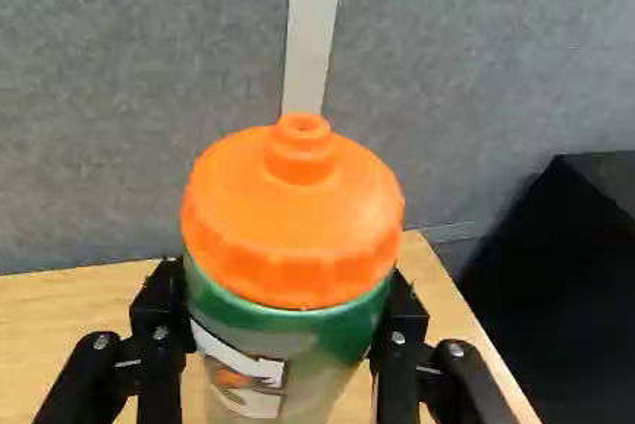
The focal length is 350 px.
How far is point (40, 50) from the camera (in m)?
0.275
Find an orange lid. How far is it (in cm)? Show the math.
Position in the image: (291, 209)
Endpoints: (185, 192), (399, 228)
Size in pixels = √((399 − 185)² + (228 − 192)²) = 217 px
Actual size ≈ 6.0 cm
Depth = focal length × actual size ÷ size in pixels = 350 × 6.0 ÷ 217 = 9.7 cm
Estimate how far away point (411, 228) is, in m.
0.528
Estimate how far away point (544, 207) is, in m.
0.472
